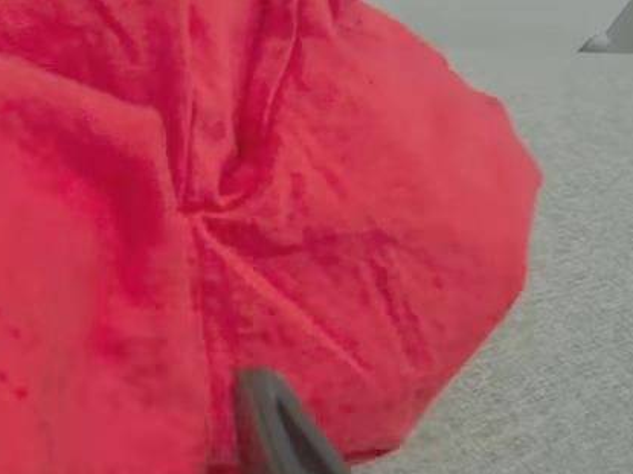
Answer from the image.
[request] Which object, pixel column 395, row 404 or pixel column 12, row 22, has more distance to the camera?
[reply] pixel column 395, row 404
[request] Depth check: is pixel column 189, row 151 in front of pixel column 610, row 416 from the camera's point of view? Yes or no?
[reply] yes
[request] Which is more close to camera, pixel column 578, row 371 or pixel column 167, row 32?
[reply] pixel column 167, row 32
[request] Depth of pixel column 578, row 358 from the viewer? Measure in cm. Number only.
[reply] 23.0
